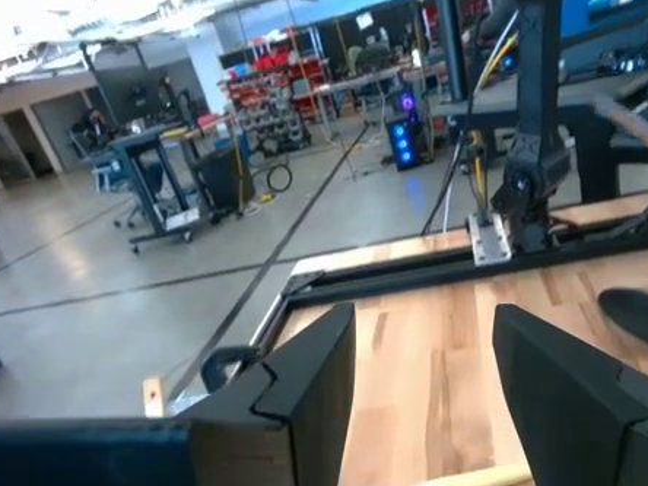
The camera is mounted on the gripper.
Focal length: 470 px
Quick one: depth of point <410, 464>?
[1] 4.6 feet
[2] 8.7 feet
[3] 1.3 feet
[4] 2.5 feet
[3]
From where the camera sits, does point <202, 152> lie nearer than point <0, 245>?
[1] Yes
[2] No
[1]
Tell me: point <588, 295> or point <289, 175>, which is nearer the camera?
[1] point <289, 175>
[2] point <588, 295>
[2]
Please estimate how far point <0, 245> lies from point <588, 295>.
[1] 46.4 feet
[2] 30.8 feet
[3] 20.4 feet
[3]
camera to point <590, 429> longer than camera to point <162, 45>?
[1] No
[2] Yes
[1]
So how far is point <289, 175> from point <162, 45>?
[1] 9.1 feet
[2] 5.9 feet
[2]
